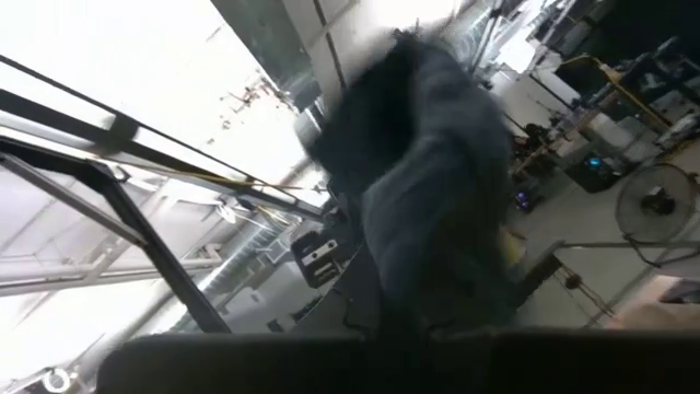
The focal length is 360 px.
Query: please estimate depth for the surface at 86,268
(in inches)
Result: Around 124.9 inches.
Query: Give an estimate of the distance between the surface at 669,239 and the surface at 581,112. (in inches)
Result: Around 107.2 inches.
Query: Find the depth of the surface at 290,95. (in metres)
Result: Around 3.358 metres.
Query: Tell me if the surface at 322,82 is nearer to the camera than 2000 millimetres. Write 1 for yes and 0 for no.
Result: 0
